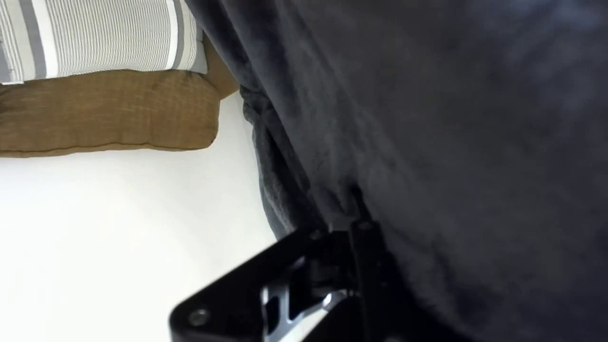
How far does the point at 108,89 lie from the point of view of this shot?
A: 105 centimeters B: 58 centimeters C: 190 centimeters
A
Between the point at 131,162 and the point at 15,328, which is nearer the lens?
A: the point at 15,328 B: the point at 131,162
A
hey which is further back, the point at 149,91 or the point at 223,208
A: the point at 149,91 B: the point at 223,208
B
